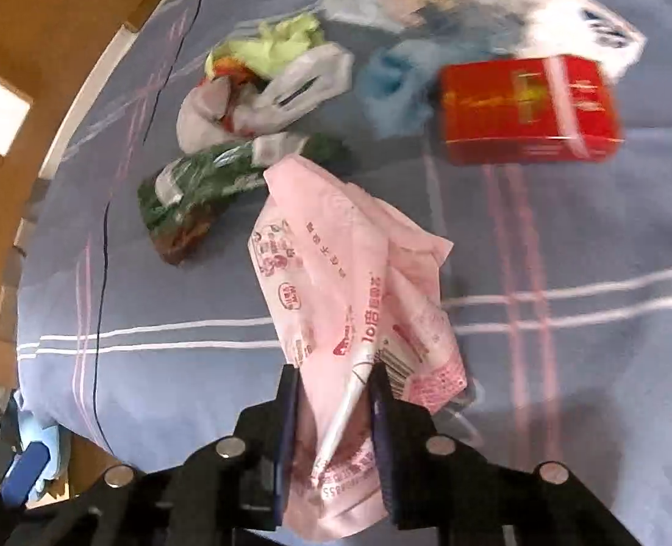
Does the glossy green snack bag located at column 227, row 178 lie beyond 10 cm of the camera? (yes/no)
Yes
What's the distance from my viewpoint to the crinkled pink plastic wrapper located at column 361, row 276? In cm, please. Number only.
11.1
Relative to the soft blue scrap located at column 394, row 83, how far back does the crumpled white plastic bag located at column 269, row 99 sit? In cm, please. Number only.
5.4
